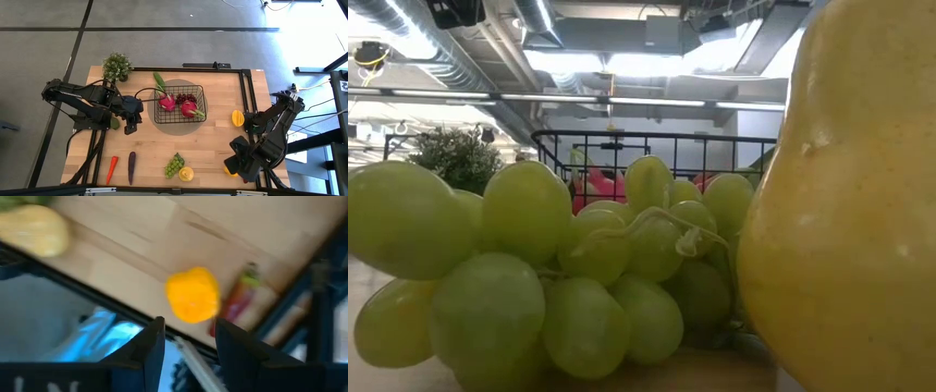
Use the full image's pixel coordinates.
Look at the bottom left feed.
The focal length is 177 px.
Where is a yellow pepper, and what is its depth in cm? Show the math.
Position in the image: (193, 295)
Endpoints: (186, 270), (202, 321)
Apparent size = sqrt((202 - 186)^2 + (321 - 270)^2) = 53 px
Actual size ≈ 6.9 cm
Distance from the camera = focal length * actual size / apparent size = 177 * 6.9 / 53 = 23.0 cm
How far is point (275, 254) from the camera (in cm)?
25.1
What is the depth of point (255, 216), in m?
0.235
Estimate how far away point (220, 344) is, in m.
0.095
